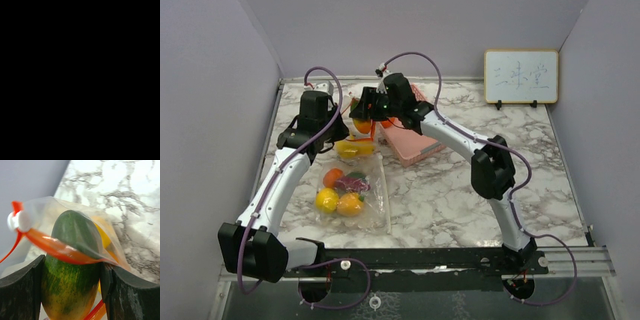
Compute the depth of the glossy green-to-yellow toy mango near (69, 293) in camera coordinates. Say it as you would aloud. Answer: four inches
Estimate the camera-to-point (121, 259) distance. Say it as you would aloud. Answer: twelve inches
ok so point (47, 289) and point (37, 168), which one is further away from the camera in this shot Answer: point (37, 168)
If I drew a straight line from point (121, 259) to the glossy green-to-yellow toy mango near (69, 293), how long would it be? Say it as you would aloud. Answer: eight inches
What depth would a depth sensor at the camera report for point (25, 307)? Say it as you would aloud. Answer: three inches
